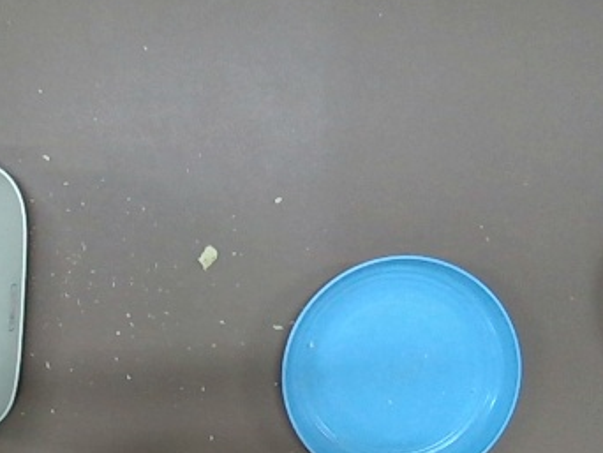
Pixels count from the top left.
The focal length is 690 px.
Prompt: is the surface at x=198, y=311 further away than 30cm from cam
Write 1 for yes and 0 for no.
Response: 1

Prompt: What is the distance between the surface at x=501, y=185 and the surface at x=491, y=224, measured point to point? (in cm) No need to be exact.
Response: 3

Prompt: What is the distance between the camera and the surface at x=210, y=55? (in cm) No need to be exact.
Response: 57

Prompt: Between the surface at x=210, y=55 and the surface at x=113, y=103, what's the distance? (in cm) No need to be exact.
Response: 9

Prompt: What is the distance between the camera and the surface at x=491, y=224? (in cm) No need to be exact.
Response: 60

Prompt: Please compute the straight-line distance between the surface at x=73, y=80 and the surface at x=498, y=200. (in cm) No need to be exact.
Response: 37

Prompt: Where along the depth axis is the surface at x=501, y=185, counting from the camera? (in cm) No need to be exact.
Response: 60

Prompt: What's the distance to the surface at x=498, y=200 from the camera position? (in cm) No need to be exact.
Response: 60

